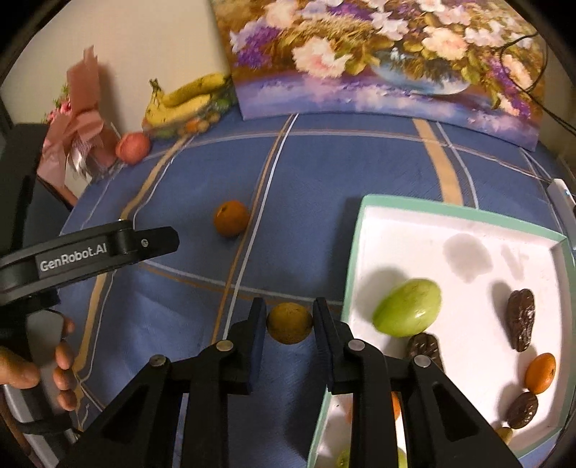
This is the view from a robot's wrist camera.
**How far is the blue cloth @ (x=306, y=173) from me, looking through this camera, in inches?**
approximately 9.4 in

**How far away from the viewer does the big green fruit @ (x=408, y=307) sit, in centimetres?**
approximately 12.0 cm

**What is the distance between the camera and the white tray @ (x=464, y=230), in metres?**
approximately 0.163 m

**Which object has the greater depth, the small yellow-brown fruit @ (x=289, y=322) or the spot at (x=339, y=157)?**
the spot at (x=339, y=157)

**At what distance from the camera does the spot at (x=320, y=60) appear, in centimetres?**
approximately 24.0 cm

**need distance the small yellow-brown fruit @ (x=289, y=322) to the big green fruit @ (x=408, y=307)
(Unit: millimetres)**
approximately 75 mm

